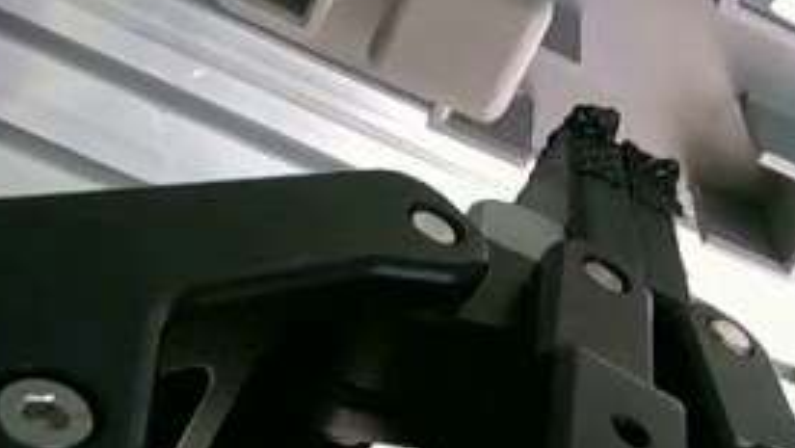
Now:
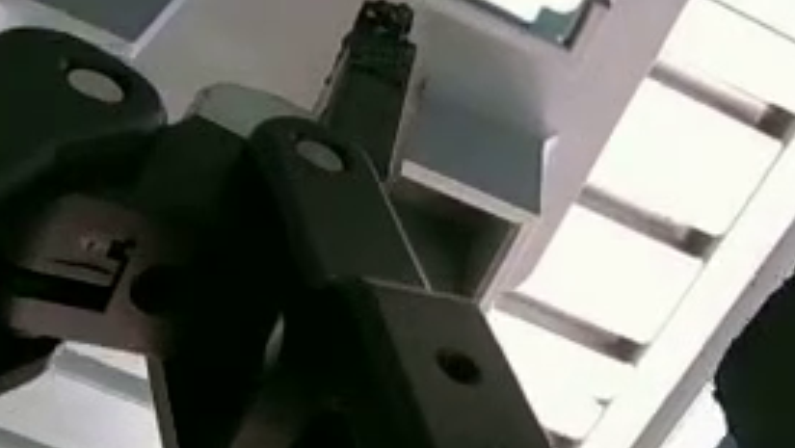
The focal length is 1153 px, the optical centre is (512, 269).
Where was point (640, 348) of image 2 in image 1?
out of view
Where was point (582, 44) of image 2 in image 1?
out of view
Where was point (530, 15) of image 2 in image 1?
out of view
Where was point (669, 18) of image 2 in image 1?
out of view
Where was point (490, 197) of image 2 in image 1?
out of view
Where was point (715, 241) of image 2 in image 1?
out of view
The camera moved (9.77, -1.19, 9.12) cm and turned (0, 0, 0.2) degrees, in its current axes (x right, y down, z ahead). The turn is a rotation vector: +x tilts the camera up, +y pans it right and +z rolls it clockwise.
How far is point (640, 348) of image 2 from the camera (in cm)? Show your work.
Match in image 1: out of view, so can't triangulate
Depth ≈ 33.3 cm
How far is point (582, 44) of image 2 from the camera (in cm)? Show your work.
Match in image 1: out of view, so can't triangulate
Depth ≈ 26.2 cm
